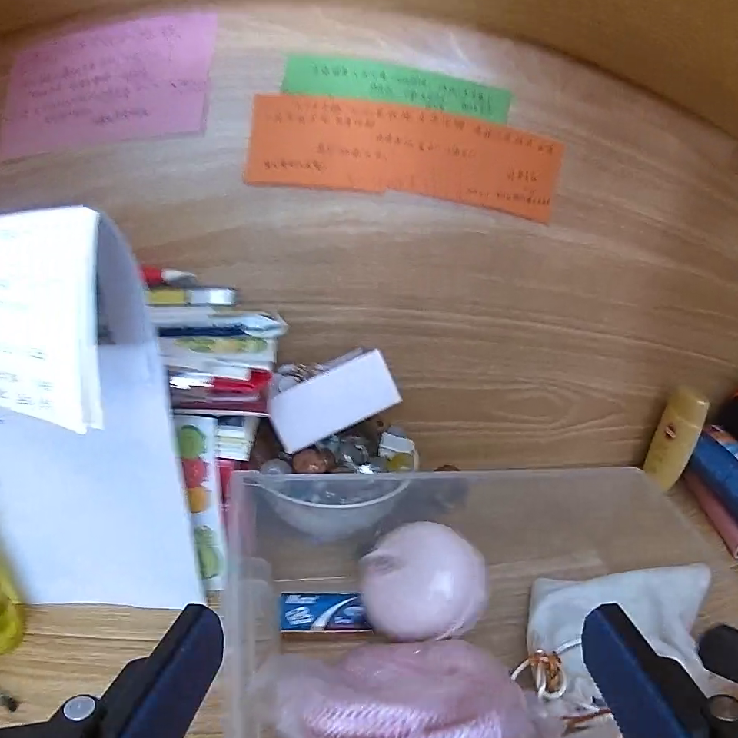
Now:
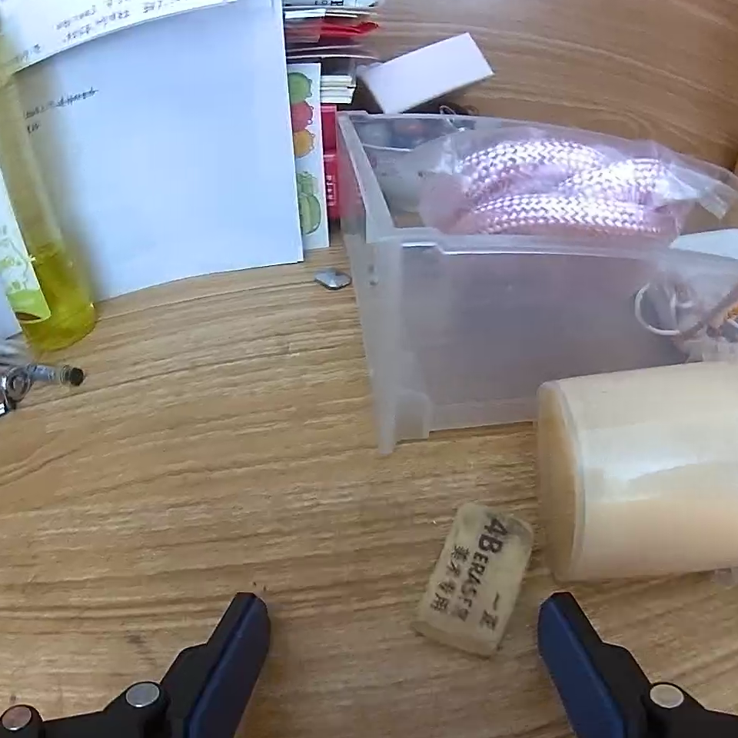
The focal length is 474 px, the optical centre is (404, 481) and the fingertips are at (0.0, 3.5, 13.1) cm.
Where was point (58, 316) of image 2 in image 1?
out of view
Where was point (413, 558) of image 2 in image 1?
out of view
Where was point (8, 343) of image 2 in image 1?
out of view
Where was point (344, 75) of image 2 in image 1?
[240, 429]
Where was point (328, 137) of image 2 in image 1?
[226, 491]
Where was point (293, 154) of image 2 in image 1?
[187, 511]
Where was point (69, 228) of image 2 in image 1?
out of view
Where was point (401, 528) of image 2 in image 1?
out of view
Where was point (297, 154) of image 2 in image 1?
[192, 510]
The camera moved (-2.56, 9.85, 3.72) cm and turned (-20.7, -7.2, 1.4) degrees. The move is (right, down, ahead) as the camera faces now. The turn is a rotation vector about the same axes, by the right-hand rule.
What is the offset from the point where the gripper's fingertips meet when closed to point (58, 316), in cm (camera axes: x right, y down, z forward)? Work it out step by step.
Same point in image 1: out of view, so can't triangulate
Depth ≈ 18.0 cm
Right of the camera ≈ -17.4 cm
Down from the camera ≈ -8.3 cm
From the fingertips = (right, down, depth) − fingertips = (-17.4, -8.3, 18.0) − (0.0, 3.5, 13.1) = (-17.4, -11.8, 4.9) cm
Would closing now pinch that exact spot? no
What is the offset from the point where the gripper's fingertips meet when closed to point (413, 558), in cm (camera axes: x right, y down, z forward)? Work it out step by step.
Same point in image 1: out of view, so can't triangulate
Depth ≈ 13.6 cm
Right of the camera = (x − centre x) × depth / focal length = (413 − 404) × 13.6 / 474 = 0.3 cm
Down from the camera = (y − centre y) × depth / focal length = (558 − 481) × 13.6 / 474 = 2.2 cm
From the fingertips = (right, down, depth) − fingertips = (0.3, 2.2, 13.6) − (0.0, 3.5, 13.1) = (0.3, -1.3, 0.5) cm
Would closing now pinch that exact spot? maybe
